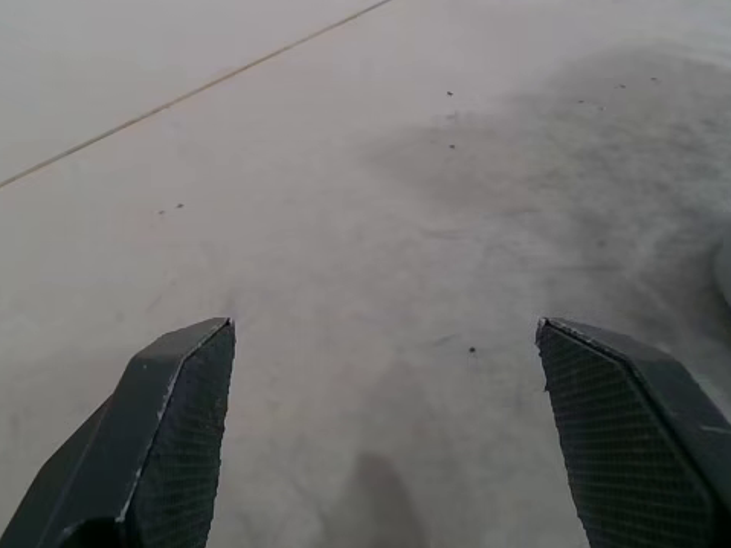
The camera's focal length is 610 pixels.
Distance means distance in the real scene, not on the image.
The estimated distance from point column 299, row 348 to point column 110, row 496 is 8.0cm.
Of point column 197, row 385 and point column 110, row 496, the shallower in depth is point column 110, row 496.
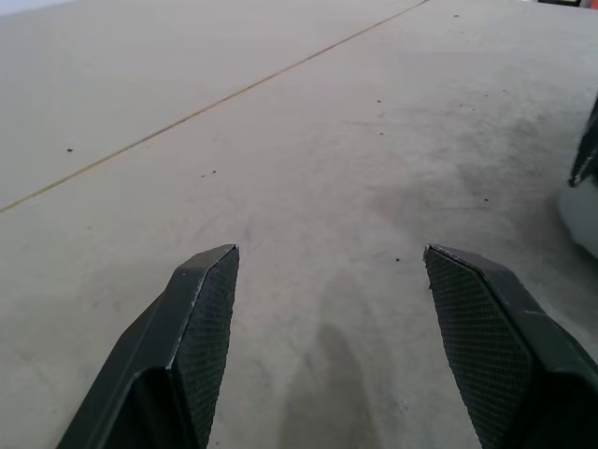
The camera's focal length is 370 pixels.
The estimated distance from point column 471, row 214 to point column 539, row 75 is 18.6cm.
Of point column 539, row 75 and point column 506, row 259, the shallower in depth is point column 506, row 259.
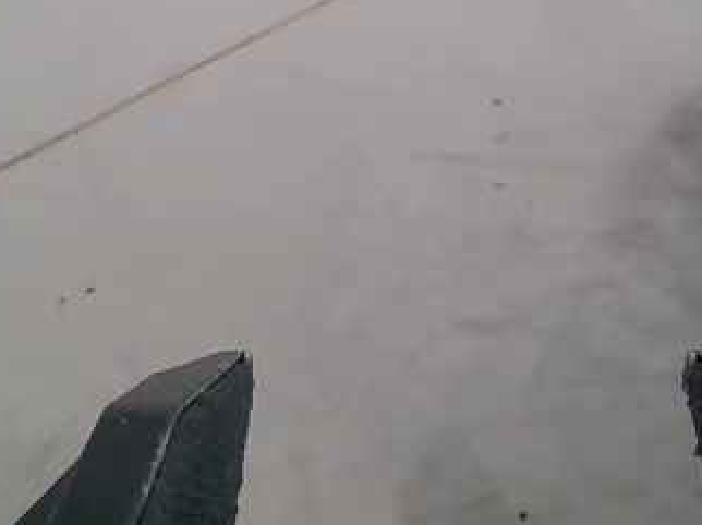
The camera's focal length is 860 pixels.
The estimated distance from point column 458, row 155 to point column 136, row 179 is 7.9cm.
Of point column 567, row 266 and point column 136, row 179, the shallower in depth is point column 567, row 266.
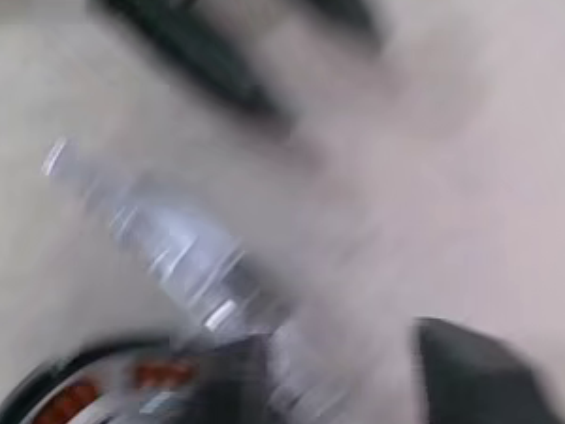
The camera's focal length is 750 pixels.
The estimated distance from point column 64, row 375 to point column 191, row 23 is 13.2cm.
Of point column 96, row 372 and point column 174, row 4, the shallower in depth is point column 96, row 372.
